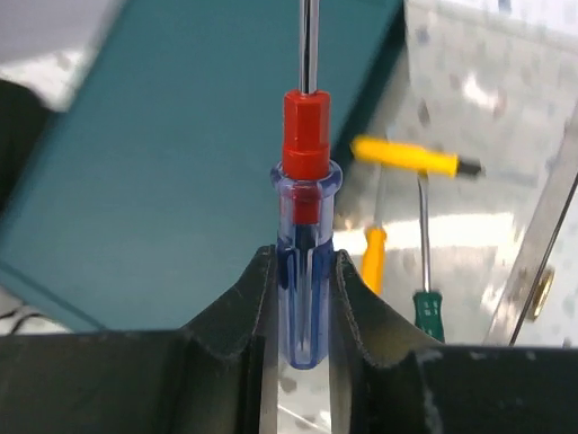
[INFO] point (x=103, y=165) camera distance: 35.7 centimetres
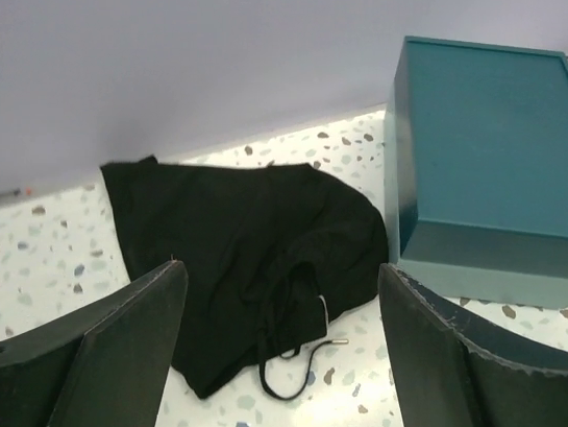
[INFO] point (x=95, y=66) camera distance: 52.0 centimetres
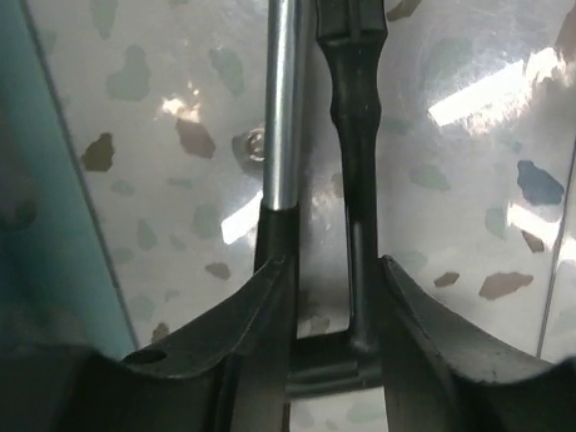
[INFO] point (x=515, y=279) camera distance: 18.7 centimetres
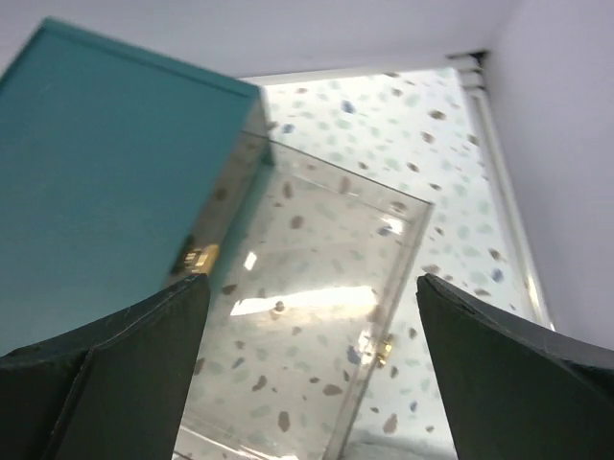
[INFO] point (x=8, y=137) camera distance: 32.8 centimetres
